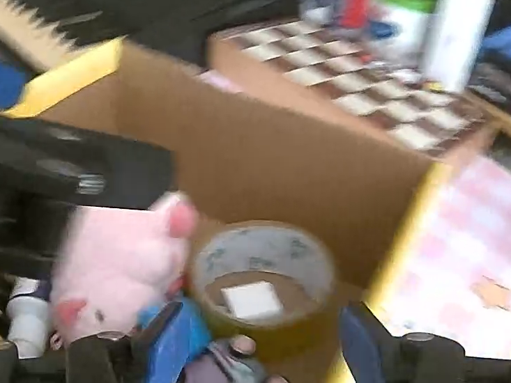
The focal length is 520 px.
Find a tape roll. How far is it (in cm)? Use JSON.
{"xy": [252, 256], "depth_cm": 33.7}
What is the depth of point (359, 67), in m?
0.537
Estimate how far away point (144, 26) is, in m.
0.588
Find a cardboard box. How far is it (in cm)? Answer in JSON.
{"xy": [248, 159], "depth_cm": 34.2}
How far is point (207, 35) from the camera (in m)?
0.575
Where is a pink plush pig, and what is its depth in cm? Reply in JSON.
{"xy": [120, 262], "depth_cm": 26.6}
